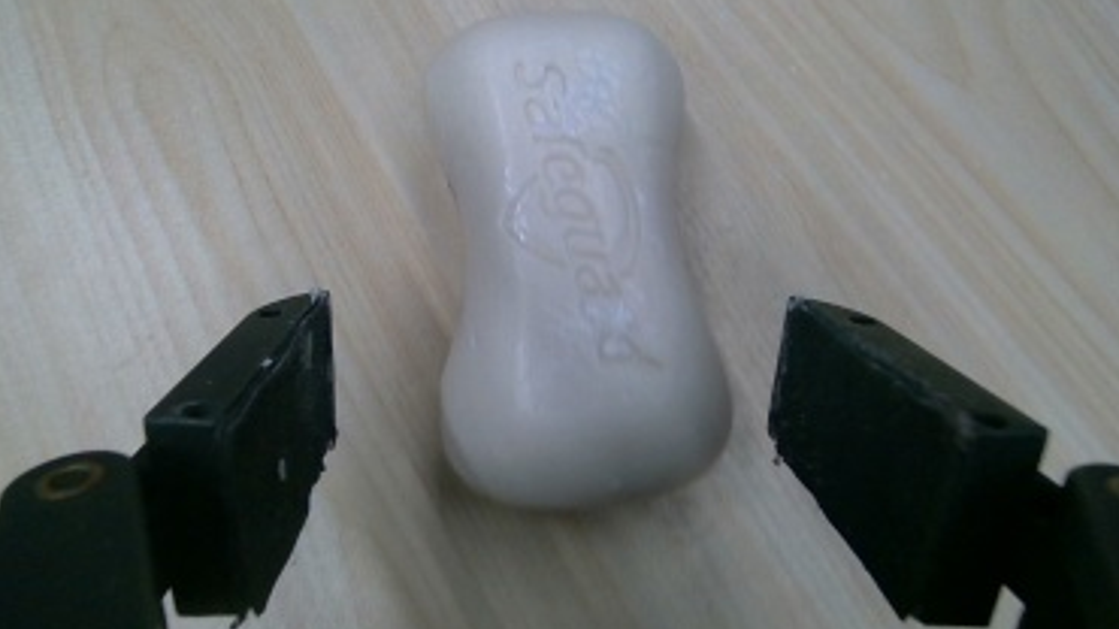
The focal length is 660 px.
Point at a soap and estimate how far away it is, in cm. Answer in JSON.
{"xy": [573, 246], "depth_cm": 11.1}
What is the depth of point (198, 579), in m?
0.07
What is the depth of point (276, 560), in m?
0.07
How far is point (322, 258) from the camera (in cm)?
13.9
